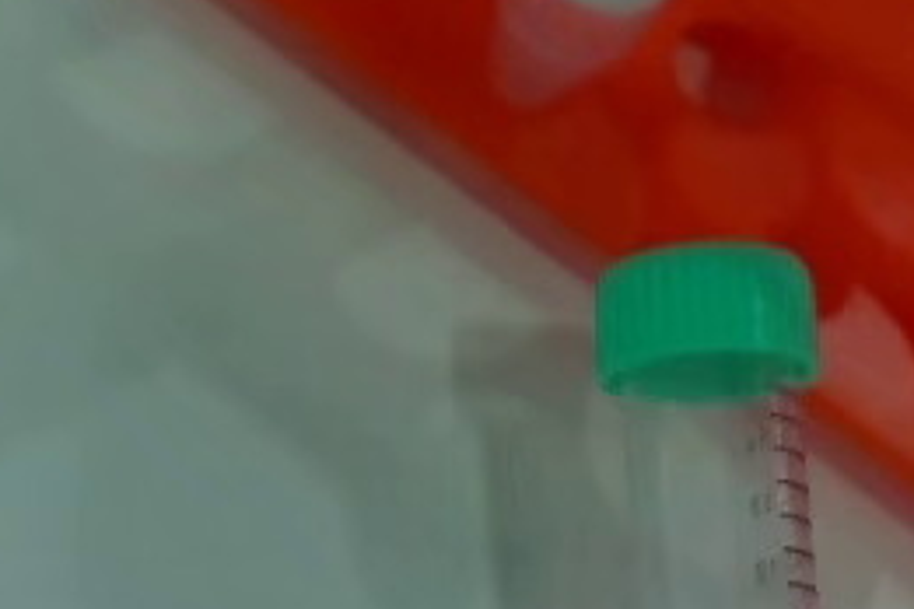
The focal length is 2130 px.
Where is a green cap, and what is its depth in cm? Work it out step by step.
Pixel: (709, 320)
Endpoints: (597, 322), (817, 322)
Apparent span = 817 − 597 = 220 px
Actual span ≈ 2.0 cm
Distance from the camera = focal length × actual span / apparent span = 2130 × 2.0 / 220 = 19.4 cm
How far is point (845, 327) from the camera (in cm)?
23.0
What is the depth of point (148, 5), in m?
0.235
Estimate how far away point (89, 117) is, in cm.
22.7
